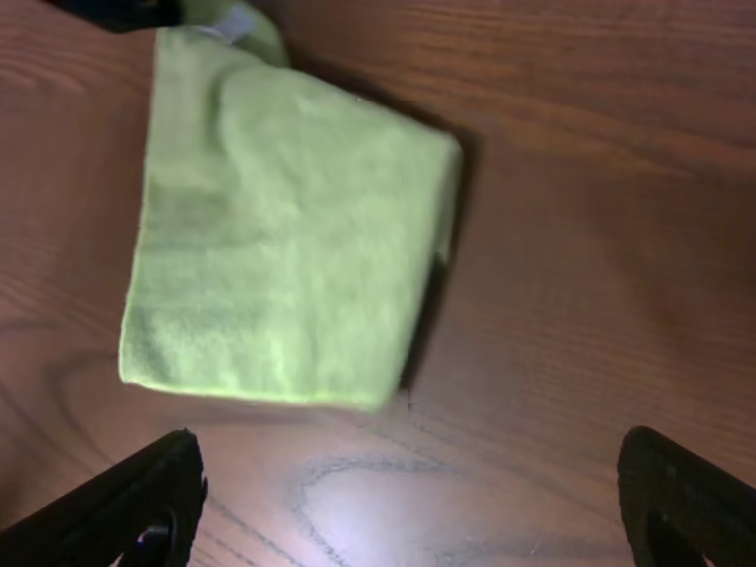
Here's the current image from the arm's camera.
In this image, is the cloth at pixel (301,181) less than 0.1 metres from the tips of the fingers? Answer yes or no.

no

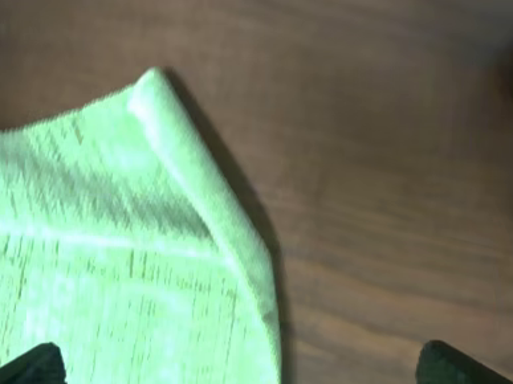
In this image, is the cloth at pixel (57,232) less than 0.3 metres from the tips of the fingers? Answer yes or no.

yes

